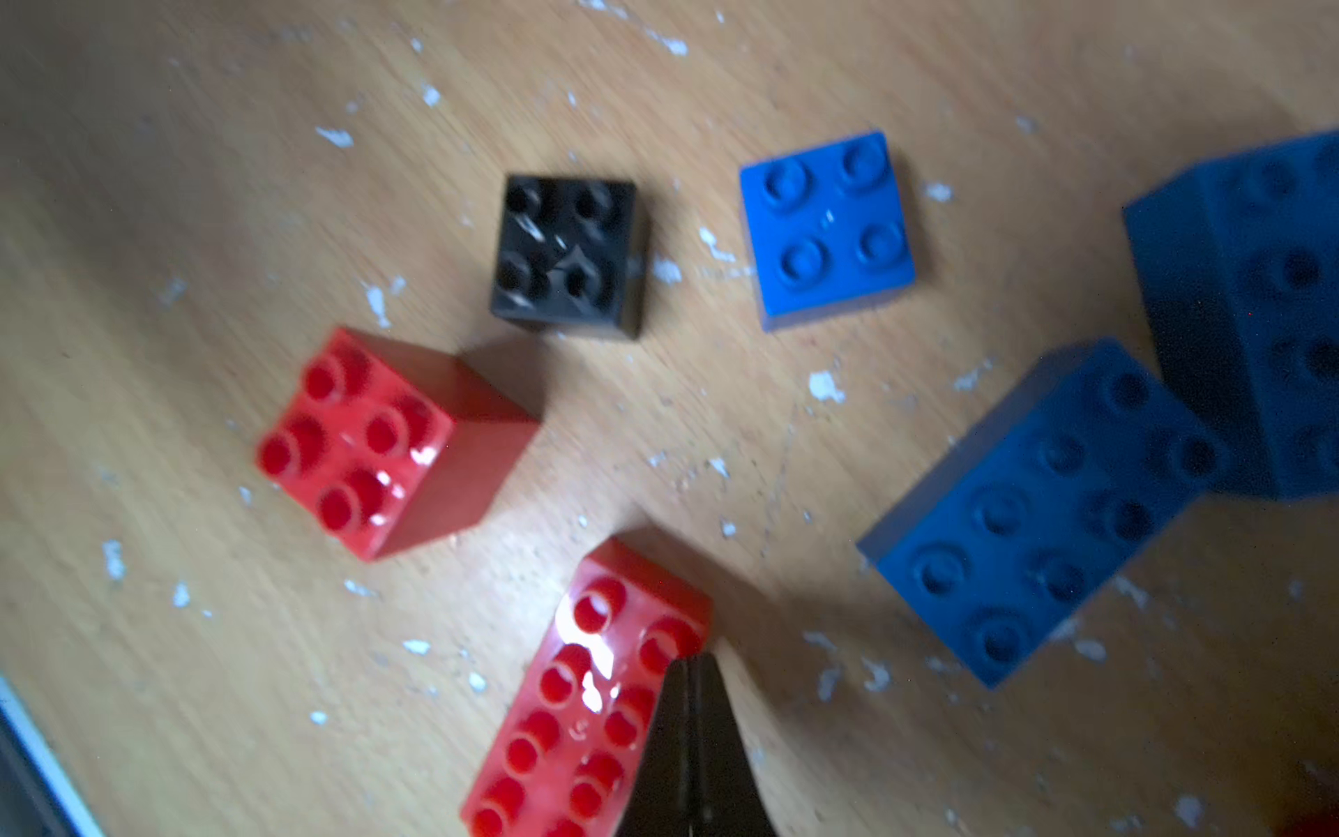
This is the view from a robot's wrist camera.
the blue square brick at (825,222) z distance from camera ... 9.7 cm
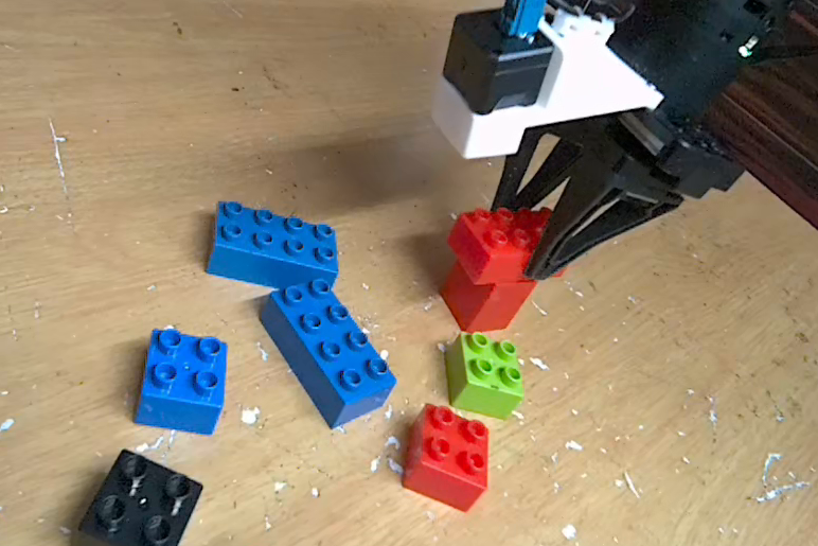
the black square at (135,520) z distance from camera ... 23.2 cm
